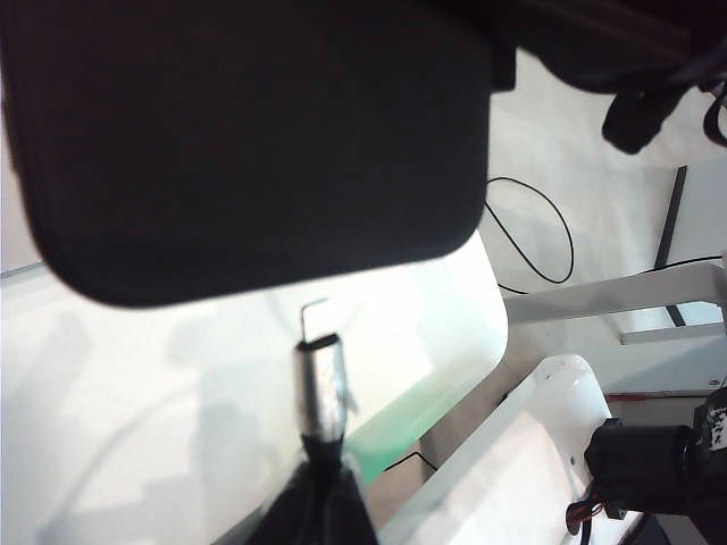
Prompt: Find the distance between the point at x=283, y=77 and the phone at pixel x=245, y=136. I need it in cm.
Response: 1.1 centimeters or so.

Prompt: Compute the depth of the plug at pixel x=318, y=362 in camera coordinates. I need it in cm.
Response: The depth is 9.6 centimeters.

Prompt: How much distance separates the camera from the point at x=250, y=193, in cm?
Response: I'd estimate 7.8 centimeters.

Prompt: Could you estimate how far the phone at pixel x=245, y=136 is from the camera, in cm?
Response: 7.6 centimeters.

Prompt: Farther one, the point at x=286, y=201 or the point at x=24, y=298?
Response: The point at x=24, y=298, I'd say.

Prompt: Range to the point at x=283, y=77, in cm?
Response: Its depth is about 7.8 centimeters.

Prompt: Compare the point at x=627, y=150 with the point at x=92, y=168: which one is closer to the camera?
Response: The point at x=92, y=168 is in front.

